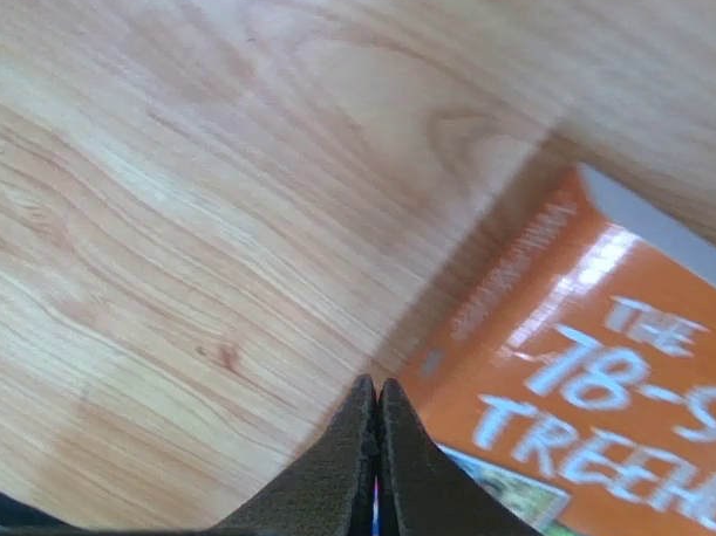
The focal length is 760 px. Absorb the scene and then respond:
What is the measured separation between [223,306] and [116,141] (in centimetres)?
4.6

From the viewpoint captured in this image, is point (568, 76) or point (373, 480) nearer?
point (373, 480)

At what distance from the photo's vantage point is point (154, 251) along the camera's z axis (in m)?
0.182

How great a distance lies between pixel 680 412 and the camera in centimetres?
15.9

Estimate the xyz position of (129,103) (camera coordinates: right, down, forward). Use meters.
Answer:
(-0.048, -0.035, 0.164)

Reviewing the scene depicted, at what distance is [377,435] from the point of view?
0.361ft

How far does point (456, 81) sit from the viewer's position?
15.6 centimetres

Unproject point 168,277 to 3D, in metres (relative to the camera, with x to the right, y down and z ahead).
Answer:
(-0.046, 0.003, 0.185)

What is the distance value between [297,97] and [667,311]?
8.7 centimetres

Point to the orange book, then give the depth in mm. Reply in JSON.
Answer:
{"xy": [713, 399], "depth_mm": 157}

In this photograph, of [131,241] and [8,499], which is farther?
[8,499]

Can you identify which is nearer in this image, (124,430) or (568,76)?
(568,76)

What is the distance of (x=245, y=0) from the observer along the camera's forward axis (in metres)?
0.151

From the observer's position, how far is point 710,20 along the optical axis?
145mm

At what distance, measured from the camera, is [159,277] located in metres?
0.186

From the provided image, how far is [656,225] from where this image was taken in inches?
6.03

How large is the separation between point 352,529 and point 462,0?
0.108 meters

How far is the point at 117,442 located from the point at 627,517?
0.137m
